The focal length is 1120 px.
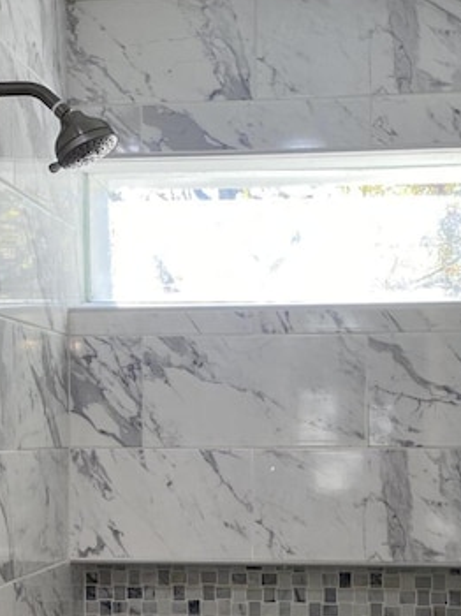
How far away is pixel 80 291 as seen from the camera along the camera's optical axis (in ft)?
7.58

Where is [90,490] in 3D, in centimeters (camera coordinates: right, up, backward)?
(-28, -36, -221)

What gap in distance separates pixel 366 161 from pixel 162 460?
72 centimetres

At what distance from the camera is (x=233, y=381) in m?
2.20

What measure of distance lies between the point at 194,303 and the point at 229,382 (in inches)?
7.8

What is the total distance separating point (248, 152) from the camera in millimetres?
2269

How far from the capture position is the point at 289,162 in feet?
7.54

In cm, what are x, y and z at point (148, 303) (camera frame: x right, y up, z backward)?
(-17, 1, -233)

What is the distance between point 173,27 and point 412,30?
18.7 inches

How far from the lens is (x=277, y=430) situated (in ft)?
7.12

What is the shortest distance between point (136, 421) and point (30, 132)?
586 mm

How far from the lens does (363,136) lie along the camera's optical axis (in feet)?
7.35

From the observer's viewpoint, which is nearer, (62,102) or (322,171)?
(62,102)

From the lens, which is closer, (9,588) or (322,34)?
(9,588)

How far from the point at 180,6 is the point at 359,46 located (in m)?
0.37

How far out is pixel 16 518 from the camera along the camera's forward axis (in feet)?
6.12

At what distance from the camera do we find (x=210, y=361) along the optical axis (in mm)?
2207

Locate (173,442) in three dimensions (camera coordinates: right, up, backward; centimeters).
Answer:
(-11, -27, -220)

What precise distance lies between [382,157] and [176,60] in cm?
45

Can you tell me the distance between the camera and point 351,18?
2274mm
